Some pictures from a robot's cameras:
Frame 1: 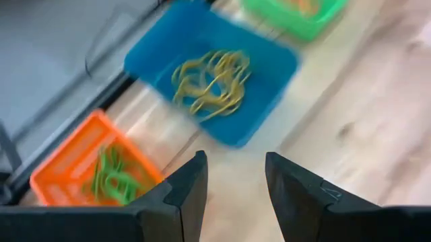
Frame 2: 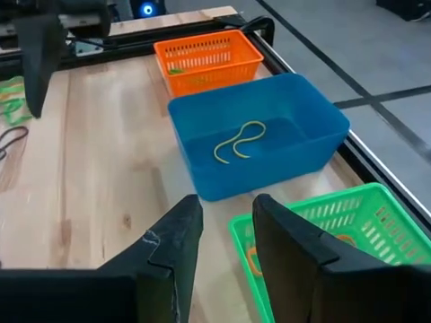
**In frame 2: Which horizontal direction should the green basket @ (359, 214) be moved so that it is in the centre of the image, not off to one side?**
left

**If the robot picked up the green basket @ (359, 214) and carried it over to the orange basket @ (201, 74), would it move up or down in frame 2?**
up

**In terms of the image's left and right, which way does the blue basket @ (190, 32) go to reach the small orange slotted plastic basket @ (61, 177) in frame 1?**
left

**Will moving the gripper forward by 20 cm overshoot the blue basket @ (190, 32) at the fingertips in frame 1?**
No.

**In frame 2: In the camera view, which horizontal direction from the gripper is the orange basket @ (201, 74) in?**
left

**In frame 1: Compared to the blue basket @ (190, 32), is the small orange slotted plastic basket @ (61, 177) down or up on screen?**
down

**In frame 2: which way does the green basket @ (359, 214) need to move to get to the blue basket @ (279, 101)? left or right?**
left

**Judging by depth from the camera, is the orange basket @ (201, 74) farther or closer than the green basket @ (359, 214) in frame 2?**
farther

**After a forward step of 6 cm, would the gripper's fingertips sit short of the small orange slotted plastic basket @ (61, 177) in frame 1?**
Yes.

